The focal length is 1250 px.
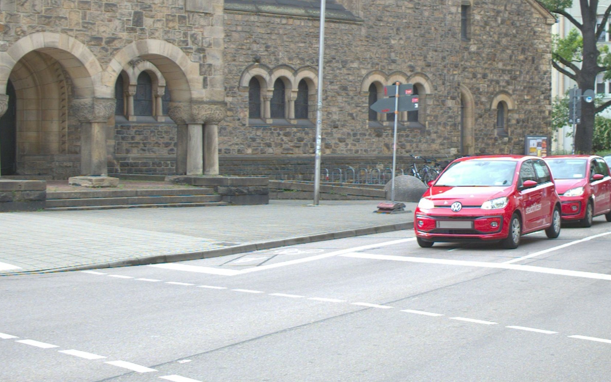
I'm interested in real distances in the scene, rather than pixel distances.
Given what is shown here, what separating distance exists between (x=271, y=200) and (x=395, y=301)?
17.5 metres

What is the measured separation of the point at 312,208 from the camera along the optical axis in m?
29.3

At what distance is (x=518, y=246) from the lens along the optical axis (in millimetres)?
19530

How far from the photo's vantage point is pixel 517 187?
64.5 feet

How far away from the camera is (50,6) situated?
28.3 m

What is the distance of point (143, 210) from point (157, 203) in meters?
1.29

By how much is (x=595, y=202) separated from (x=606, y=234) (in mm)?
2121

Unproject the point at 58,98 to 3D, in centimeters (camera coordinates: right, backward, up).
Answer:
(-687, -3465, 253)

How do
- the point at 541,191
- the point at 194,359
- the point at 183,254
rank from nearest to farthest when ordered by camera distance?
the point at 194,359, the point at 183,254, the point at 541,191

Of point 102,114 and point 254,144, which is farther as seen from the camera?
point 254,144

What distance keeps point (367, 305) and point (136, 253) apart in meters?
6.66

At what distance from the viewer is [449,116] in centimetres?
4655

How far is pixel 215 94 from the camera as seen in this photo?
31.3 metres

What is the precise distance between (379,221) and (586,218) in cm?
427

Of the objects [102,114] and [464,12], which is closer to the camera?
[102,114]

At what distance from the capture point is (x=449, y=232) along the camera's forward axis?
64.3 feet

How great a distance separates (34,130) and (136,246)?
1629 cm

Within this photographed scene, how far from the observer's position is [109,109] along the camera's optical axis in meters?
29.3

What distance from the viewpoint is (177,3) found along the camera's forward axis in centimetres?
3050

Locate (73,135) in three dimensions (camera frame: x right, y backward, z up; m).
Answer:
(-6.50, -34.91, 1.54)

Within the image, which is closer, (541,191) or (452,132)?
(541,191)

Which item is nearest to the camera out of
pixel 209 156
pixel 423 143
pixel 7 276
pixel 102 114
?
pixel 7 276

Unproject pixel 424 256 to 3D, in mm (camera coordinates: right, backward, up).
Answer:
(1779, -18708, -978)
